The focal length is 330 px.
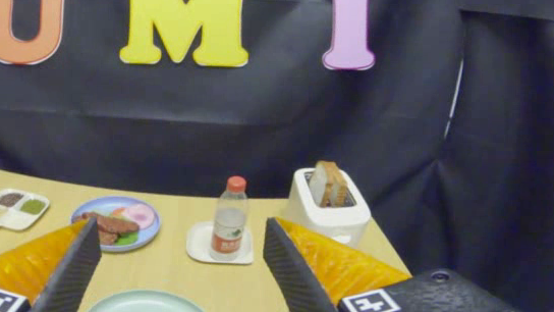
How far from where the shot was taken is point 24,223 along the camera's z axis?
1.832ft

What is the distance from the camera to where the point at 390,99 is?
35.76 inches

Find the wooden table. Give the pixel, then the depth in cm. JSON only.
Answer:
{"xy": [239, 292], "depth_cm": 56.8}

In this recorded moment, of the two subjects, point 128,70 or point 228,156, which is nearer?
point 128,70

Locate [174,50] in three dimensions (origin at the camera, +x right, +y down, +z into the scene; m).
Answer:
(-0.246, -0.294, 0.734)

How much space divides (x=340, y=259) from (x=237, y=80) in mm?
741

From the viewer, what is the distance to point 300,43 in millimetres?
790

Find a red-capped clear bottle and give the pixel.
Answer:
(229,216)

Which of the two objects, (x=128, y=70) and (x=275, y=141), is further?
(x=275, y=141)

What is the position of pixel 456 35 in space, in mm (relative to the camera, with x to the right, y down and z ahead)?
(578, -359, 828)

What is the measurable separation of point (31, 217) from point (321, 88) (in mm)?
814

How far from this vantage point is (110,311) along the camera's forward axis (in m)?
0.440

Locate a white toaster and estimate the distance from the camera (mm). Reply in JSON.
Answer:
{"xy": [329, 218], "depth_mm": 564}

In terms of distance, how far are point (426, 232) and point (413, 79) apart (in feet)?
1.938

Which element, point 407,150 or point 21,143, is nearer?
point 21,143

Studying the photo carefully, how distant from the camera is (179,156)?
0.882 meters

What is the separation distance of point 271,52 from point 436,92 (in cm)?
53.3

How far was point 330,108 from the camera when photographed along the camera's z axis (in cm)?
90.0

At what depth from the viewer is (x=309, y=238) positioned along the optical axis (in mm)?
145

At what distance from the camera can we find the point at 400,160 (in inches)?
39.38
